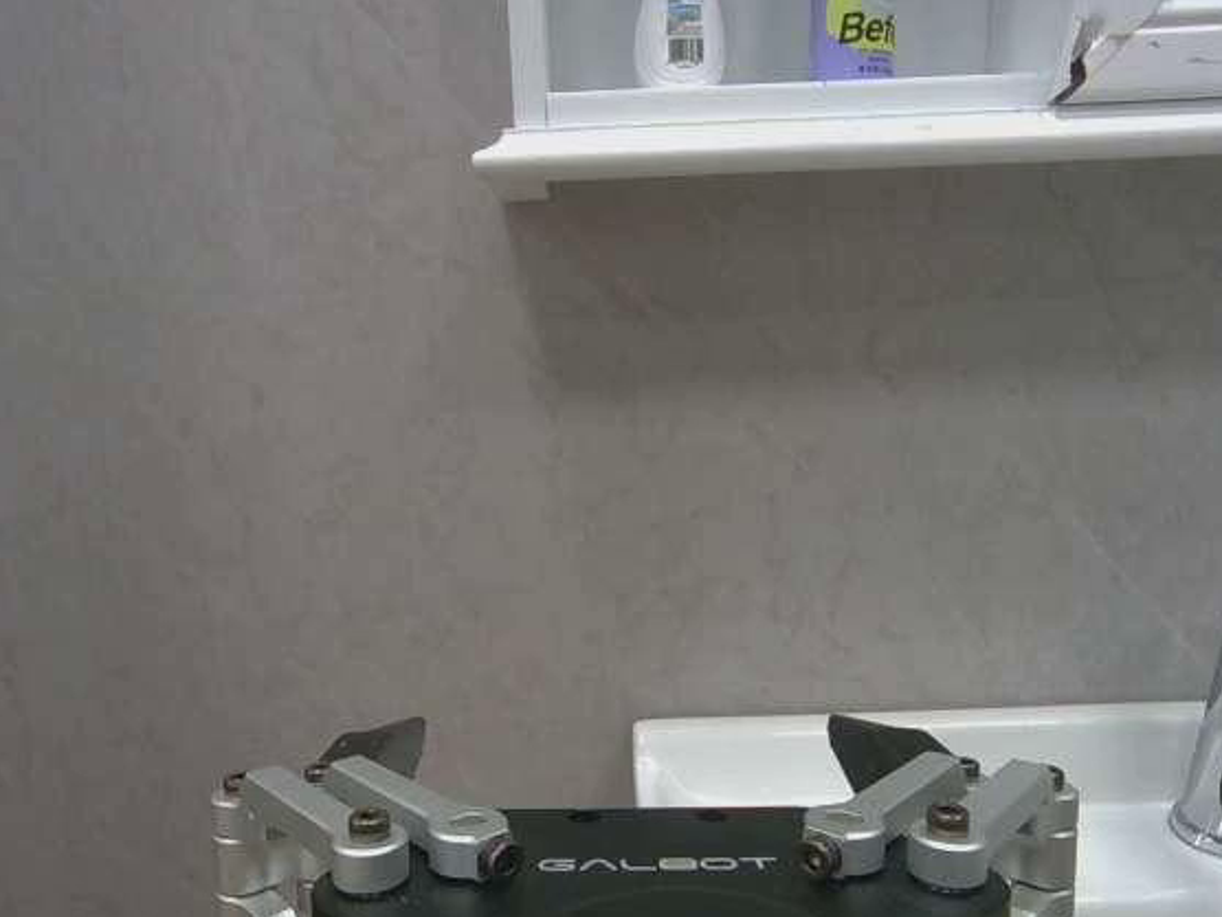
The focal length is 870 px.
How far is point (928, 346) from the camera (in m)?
0.565
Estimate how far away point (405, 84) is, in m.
0.533
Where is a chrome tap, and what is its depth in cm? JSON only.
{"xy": [1218, 810], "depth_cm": 56.9}
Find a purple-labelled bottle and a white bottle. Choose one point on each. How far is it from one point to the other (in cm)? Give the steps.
Purple-labelled bottle: at (851, 27), depth ≈ 44.8 cm
White bottle: at (680, 45), depth ≈ 45.5 cm
Difference across the image ≈ 8.9 cm
Depth difference = 45.5 − 44.8 = 0.7 cm
Straight-line distance = √(difference across the image² + depth difference²) = √(8.9² + 0.7²) = 8.9 cm
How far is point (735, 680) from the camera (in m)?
0.632
